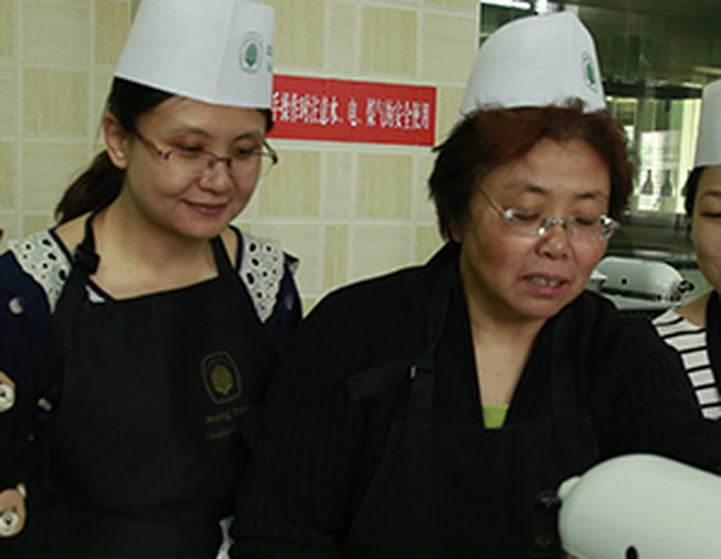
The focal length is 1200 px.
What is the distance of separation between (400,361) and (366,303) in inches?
4.1

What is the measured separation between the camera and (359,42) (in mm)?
2909

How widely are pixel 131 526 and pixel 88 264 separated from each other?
37 cm

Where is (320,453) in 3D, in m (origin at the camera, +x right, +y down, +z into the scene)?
(-0.05, 0.22, 1.47)

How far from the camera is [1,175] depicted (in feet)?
8.98

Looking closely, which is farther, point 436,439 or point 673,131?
point 673,131

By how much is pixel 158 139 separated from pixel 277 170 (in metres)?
1.12

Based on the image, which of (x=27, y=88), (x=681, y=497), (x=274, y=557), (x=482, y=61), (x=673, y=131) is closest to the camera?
(x=681, y=497)

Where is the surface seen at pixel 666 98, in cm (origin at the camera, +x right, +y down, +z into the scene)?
(133, -78, 535)

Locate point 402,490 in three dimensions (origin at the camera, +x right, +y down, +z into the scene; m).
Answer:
(0.05, 0.26, 1.47)

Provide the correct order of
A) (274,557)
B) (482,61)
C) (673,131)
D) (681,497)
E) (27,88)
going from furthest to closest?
(673,131), (27,88), (482,61), (274,557), (681,497)

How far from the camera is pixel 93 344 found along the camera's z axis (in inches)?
65.4

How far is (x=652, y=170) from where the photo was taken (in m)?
5.33

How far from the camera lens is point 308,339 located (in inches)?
60.8

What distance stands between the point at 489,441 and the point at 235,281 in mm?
512

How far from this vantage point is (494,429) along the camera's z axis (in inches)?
58.8

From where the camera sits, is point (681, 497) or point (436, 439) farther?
point (436, 439)

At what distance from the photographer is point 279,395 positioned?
4.98 ft

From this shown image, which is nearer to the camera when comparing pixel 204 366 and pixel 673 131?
pixel 204 366

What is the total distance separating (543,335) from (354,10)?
59.6 inches

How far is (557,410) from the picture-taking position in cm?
151

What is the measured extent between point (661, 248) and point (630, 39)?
96cm

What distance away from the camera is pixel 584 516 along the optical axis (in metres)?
0.92
